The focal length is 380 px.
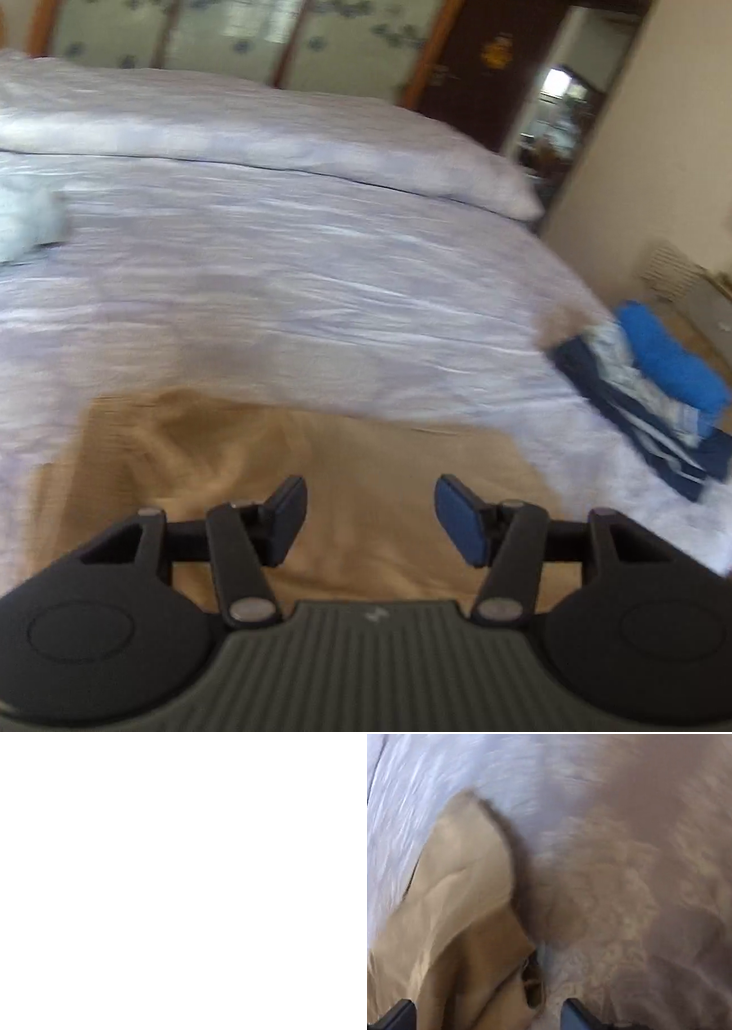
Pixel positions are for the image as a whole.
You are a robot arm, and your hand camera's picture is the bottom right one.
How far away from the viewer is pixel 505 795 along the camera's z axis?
0.909ft

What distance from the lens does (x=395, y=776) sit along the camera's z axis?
663mm

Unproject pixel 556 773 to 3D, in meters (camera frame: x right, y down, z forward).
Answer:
(0.005, -0.064, 0.225)

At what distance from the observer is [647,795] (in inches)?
6.28

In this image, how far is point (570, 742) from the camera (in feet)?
0.71

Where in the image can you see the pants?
(463, 916)

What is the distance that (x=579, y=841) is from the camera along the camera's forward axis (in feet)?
0.64

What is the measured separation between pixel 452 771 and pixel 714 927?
339 millimetres

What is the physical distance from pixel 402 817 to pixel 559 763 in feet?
1.33

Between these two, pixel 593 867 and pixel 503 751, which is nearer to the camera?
pixel 593 867

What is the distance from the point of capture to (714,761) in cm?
13.2

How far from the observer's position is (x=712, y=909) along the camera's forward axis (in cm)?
12.7

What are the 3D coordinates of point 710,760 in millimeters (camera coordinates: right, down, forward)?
(62, -46, 133)

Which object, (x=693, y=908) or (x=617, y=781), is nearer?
(x=693, y=908)

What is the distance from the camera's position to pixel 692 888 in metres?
0.14

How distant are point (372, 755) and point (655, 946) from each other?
3.168 ft

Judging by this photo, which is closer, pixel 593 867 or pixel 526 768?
pixel 593 867

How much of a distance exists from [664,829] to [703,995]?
65mm
